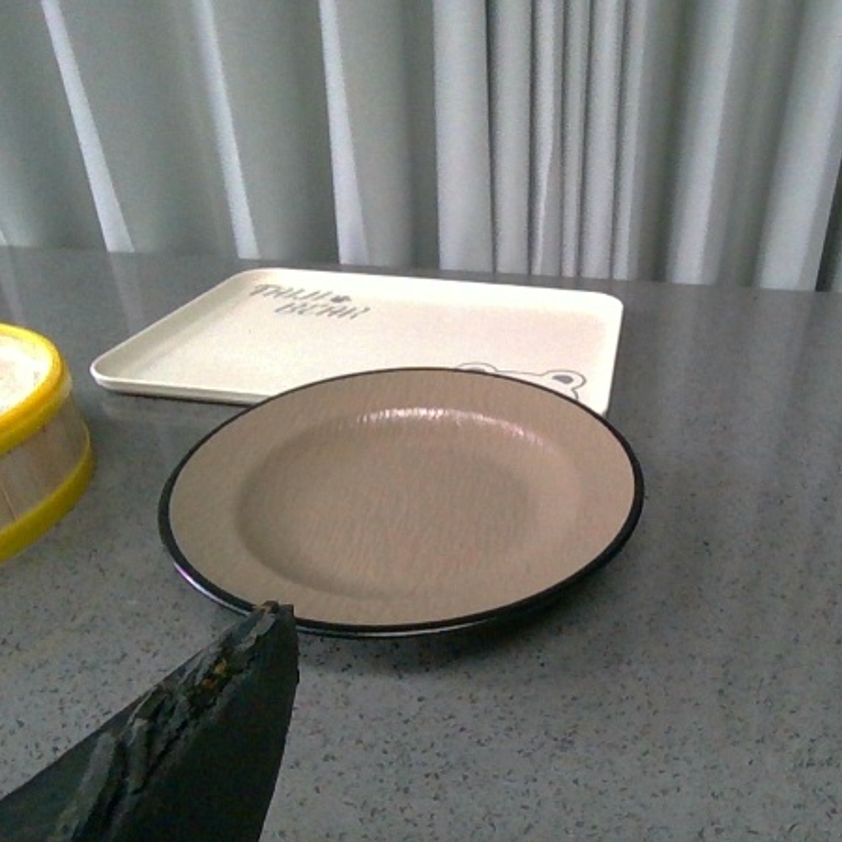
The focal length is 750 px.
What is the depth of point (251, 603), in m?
0.27
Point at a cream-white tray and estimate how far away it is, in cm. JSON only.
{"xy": [377, 328], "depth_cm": 64.4}
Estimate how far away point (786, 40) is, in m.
0.67
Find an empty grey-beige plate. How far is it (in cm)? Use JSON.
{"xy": [403, 494], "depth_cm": 38.5}
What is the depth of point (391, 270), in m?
0.79
